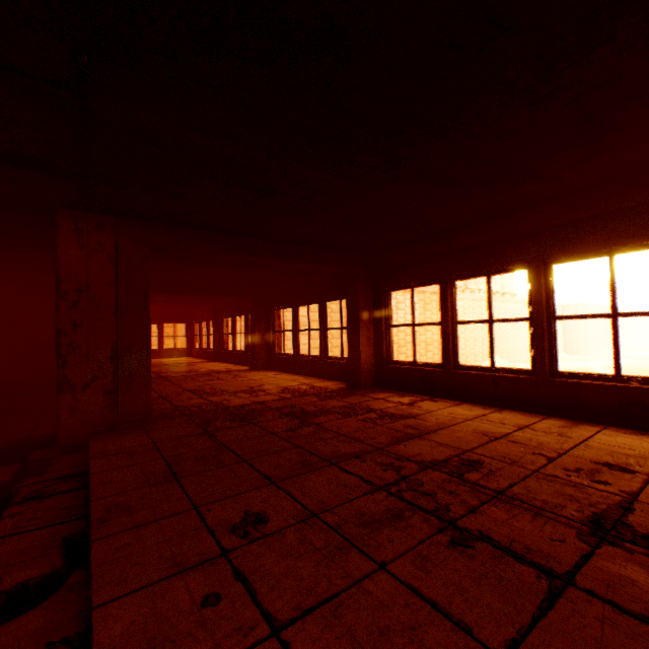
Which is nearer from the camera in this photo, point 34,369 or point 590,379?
point 590,379

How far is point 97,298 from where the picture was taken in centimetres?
396

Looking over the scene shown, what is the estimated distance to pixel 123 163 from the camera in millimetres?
2865

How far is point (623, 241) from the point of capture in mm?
3602

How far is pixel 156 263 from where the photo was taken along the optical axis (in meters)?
6.69

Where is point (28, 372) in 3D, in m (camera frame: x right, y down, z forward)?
(-6.63, 1.08, 7.28)

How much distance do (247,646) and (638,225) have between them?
487 centimetres

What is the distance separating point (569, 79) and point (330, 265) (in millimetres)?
4302

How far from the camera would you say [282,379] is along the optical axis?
26.2 feet

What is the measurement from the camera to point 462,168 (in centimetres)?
313

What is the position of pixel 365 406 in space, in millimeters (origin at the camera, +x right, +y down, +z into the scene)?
(616, 1224, 4867)

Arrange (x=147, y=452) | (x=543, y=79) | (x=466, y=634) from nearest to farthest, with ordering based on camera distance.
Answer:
1. (x=466, y=634)
2. (x=543, y=79)
3. (x=147, y=452)

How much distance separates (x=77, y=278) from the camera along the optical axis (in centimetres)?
386

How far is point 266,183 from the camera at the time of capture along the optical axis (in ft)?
10.8

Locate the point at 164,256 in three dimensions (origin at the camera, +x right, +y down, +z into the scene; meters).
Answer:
(-3.02, -1.29, 6.13)

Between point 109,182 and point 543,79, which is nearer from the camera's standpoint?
point 543,79

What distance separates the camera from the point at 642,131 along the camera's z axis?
2604 millimetres

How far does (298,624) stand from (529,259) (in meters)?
4.70

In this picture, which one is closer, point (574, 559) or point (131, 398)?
point (574, 559)

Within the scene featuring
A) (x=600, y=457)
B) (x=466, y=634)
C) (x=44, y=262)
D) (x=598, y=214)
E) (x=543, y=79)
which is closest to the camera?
(x=466, y=634)

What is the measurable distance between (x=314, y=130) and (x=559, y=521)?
119 inches

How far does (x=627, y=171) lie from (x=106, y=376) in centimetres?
618

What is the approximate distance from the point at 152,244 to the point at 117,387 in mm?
1899
